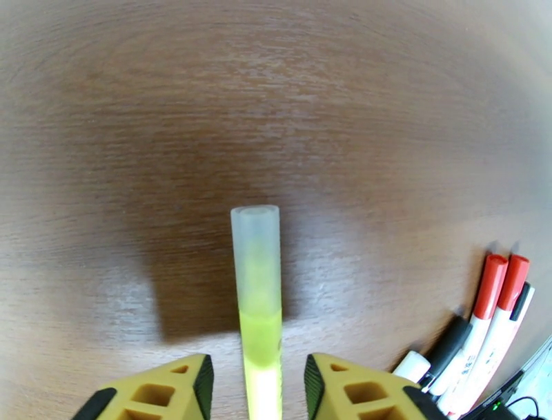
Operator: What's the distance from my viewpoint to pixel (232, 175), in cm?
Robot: about 9.2 centimetres
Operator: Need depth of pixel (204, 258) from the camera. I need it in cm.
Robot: about 9.6 centimetres
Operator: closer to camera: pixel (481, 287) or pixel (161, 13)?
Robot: pixel (161, 13)
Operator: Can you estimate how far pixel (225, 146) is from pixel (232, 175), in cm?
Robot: about 0.9 centimetres
